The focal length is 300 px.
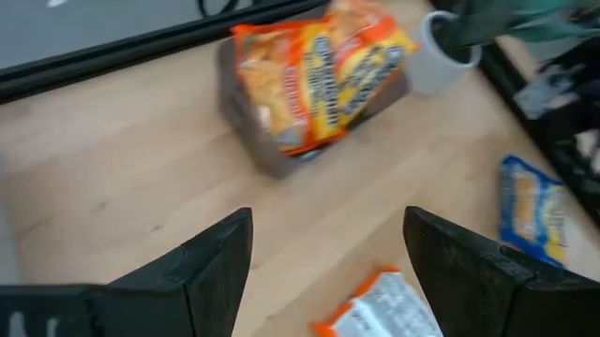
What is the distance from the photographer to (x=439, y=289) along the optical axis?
84mm

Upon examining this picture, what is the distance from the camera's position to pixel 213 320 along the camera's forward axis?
0.071 meters

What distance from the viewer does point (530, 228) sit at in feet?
1.395

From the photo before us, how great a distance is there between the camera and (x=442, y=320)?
0.082m

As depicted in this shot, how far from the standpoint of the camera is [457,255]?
75 mm

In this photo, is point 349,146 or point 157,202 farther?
point 349,146

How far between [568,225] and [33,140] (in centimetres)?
73.3

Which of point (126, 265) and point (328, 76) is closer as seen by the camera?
point (126, 265)

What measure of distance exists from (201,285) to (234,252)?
2.0 centimetres

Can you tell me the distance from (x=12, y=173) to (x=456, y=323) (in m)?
0.343

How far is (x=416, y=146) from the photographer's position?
0.435m

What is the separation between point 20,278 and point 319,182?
0.282 m

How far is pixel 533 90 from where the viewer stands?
55.0cm

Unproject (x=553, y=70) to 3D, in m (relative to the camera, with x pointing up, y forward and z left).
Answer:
(0.199, 0.591, -0.495)

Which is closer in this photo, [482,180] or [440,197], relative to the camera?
[440,197]

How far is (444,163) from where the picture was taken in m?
0.444

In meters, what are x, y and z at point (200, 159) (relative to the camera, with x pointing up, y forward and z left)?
(0.013, 0.320, 0.108)
